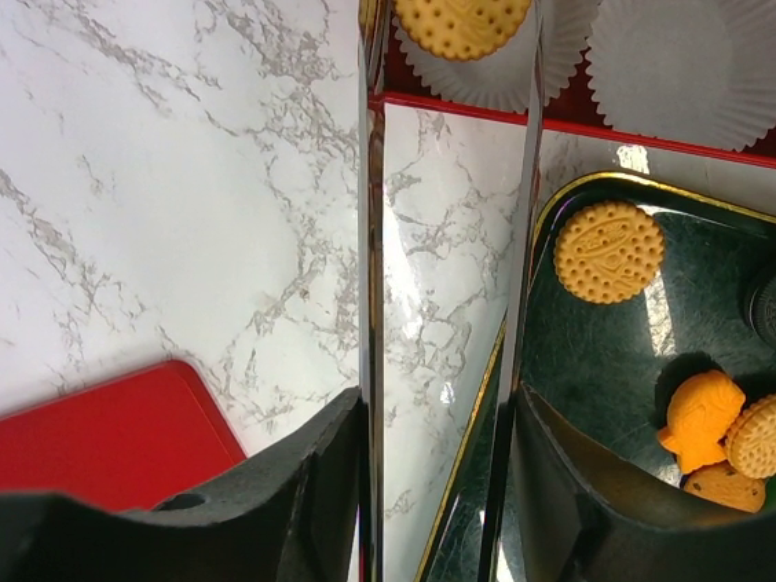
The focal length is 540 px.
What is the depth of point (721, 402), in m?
0.259
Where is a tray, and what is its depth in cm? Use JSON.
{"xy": [595, 358], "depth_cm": 27.6}
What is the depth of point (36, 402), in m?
0.319
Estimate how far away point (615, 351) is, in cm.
27.4
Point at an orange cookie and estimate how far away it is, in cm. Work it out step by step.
Pixel: (705, 406)
Edges: (667, 411), (726, 430)
Size in the image = sqrt((726 - 667)**2 + (430 - 411)**2) = 62 px
True size ~ 3.1 cm
Depth = focal length * true size / size in the image = 540 * 3.1 / 62 = 27.0 cm
